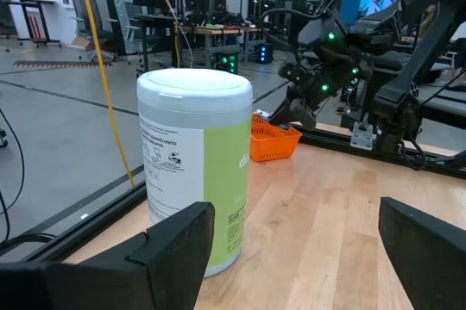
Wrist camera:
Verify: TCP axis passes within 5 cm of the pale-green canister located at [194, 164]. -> No
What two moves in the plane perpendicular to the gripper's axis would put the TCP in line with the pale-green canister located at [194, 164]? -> 0.077 m to the left and 0.034 m down.
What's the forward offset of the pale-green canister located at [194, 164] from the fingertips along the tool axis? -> Roughly 0.133 m.
